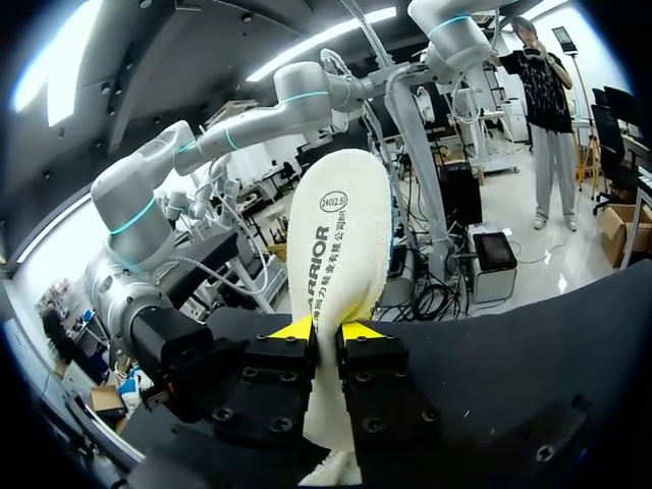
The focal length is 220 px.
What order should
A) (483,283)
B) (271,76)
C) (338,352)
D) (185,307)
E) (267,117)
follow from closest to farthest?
(338,352)
(267,117)
(483,283)
(185,307)
(271,76)

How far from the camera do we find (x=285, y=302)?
1778 mm

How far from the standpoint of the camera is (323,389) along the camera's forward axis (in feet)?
0.311

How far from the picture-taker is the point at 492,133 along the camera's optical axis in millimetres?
3592

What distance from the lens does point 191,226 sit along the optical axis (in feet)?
11.010

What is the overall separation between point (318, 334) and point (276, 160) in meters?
6.686

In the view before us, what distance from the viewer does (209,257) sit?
116.3cm

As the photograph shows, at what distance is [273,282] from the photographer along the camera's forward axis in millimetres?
1813

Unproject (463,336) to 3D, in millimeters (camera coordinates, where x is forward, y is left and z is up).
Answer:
(231, -185, -133)

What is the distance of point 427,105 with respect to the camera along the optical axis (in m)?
0.715

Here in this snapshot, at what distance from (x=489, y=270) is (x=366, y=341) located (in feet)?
3.242

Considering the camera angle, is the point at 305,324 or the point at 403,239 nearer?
the point at 305,324

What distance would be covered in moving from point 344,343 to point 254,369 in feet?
0.127

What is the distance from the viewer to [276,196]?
5.709 meters

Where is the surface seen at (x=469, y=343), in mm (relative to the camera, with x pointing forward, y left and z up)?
(217, -187, -139)

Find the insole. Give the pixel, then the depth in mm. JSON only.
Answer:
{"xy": [336, 246], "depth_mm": 109}

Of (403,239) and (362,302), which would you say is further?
(403,239)
